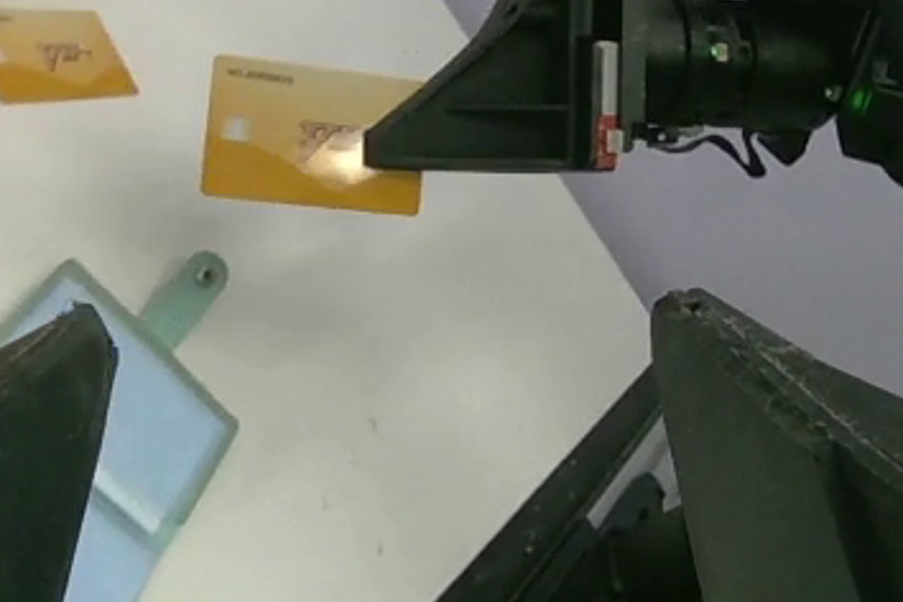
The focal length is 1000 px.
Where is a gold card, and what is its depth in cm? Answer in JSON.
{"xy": [42, 57], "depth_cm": 48.0}
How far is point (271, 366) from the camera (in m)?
0.48
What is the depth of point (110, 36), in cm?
52.7
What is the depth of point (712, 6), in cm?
41.2
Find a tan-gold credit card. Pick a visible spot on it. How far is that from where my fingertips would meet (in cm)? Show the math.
Where the fingertips would meet: pixel (382, 312), depth ≈ 14.9 cm
Tan-gold credit card: pixel (284, 121), depth ≈ 37.8 cm
Forward = object depth - fingertip depth = 37.8 - 14.9 = 22.9 cm
Right of the fingertips ≈ -4.7 cm
Down from the fingertips ≈ -4.3 cm
Straight-line distance = √(forward² + right² + down²) = √(22.9² + (-4.7)² + (-4.3)²) = 23.8 cm
